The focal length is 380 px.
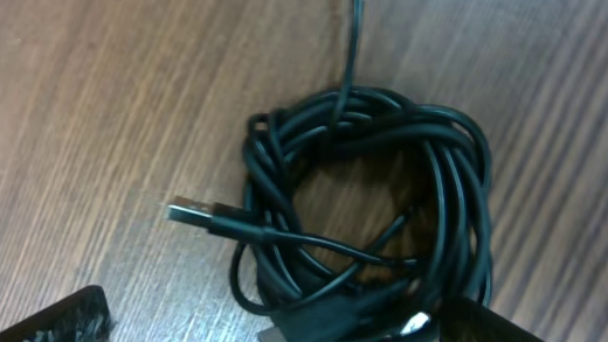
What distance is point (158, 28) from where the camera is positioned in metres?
0.16

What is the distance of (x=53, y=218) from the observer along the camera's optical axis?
15.9 centimetres

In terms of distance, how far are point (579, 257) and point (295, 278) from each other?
0.10 meters

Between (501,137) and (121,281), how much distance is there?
0.16 meters

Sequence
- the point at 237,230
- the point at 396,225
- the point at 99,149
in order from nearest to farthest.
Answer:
the point at 237,230, the point at 396,225, the point at 99,149

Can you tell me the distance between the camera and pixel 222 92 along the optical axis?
15.0 cm

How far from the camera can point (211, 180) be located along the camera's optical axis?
14.9 cm

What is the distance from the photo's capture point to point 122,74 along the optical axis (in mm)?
157

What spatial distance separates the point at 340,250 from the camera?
0.13 meters

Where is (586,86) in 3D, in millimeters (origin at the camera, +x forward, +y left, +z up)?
(133, -95, 28)

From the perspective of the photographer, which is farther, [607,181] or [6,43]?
[6,43]

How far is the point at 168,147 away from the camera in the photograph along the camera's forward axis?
0.15 m

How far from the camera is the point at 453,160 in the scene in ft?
0.40

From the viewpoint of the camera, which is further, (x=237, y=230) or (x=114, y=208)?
(x=114, y=208)

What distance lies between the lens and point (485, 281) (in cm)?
12.8

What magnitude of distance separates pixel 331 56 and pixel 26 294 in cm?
16.7

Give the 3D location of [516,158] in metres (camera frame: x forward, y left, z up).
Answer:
(0.135, -0.073, 0.004)

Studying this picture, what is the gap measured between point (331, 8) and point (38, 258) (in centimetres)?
16.4

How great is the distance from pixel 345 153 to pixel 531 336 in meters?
0.08

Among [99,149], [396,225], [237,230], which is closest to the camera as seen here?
[237,230]

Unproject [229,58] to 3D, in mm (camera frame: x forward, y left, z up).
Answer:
(151, 30, 45)

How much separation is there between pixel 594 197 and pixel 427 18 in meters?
0.08
